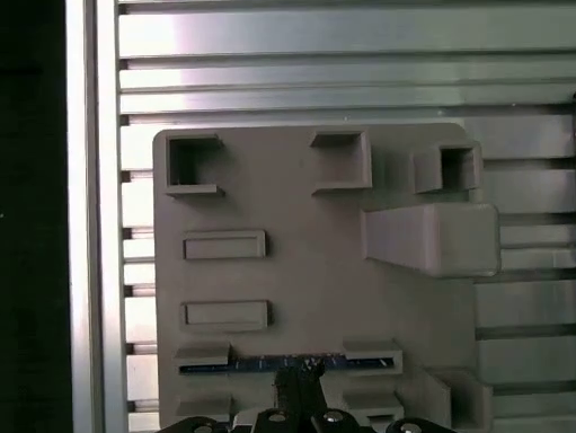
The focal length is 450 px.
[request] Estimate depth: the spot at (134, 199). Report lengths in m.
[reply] 0.306 m
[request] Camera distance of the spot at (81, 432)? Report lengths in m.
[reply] 0.301 m
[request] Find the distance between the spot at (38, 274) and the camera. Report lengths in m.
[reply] 1.081 m
